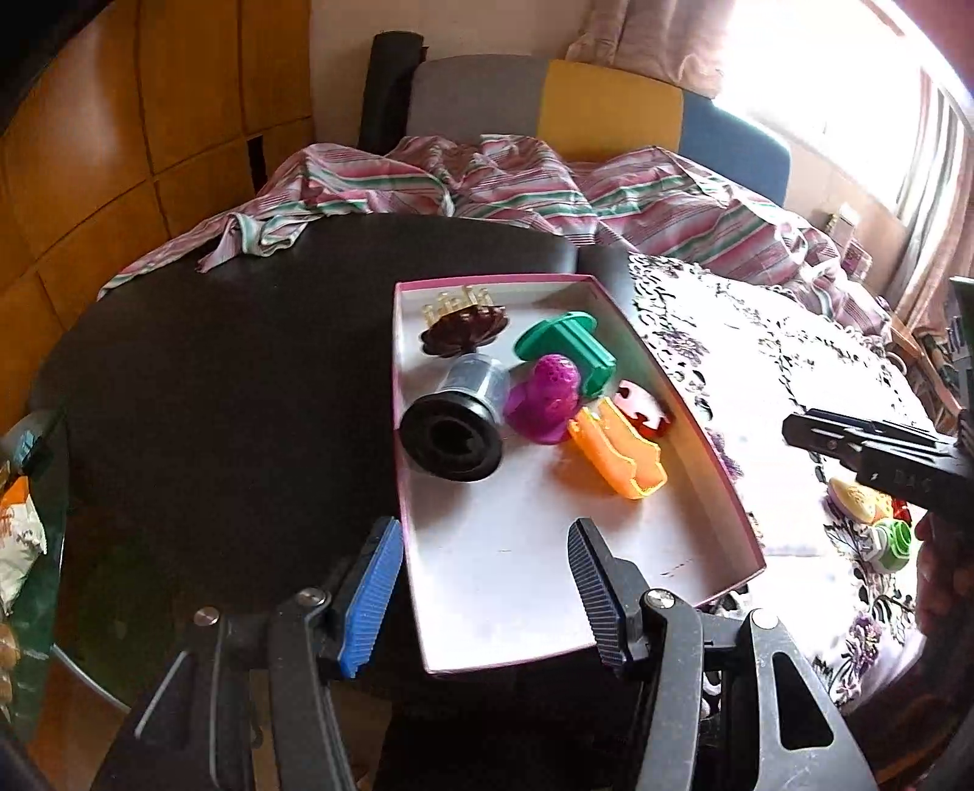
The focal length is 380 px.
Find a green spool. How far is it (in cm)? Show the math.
Pixel: (570, 346)
Opposite edges: (533, 324), (616, 375)
Apparent span = √((616 - 533)² + (375 - 324)²) = 97 px
Physical span ≈ 7.1 cm
Distance = focal length × physical span / apparent span = 380 × 7.1 / 97 = 27.8 cm
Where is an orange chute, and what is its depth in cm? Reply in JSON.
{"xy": [619, 454], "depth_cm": 21.9}
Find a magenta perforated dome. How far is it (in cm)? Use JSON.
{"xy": [545, 395], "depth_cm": 23.3}
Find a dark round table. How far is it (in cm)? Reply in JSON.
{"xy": [213, 377], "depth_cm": 27.9}
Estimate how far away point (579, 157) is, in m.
0.783
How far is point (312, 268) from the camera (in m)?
0.404
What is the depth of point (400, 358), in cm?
28.9
